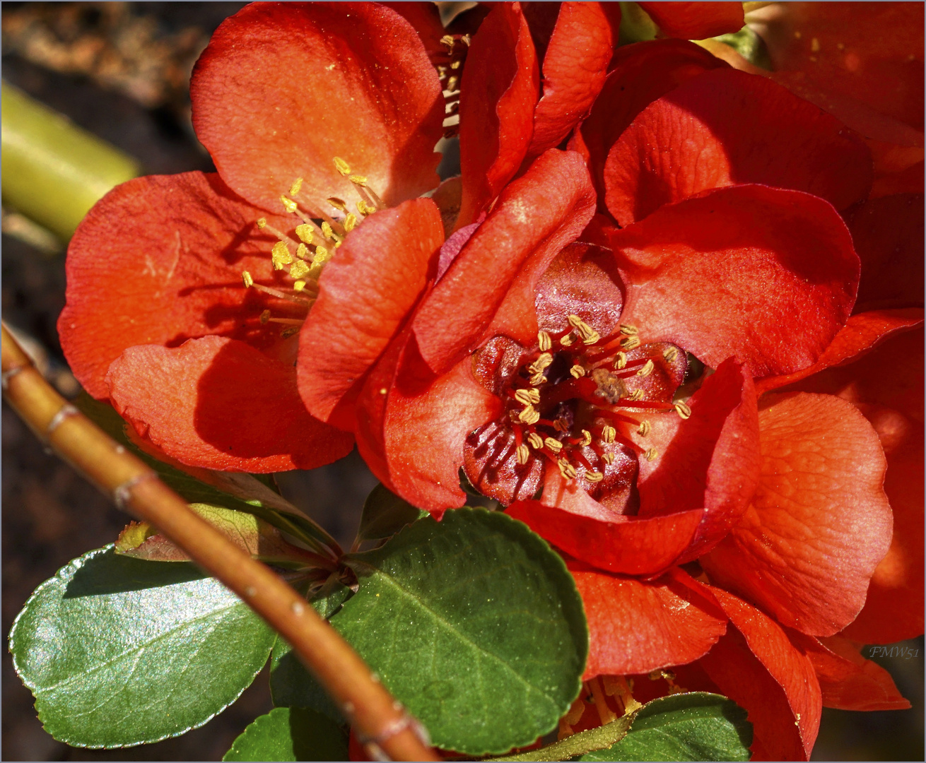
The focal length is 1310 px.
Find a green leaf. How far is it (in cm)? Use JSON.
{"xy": [213, 482], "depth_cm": 11.3}
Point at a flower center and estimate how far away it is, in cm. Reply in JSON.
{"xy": [573, 411], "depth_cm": 11.9}
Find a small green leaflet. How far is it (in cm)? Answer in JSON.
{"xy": [133, 650], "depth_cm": 11.9}
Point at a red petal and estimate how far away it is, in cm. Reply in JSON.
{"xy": [731, 146], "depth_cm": 10.9}
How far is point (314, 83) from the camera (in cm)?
11.7
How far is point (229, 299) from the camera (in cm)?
12.2
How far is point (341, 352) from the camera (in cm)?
9.7
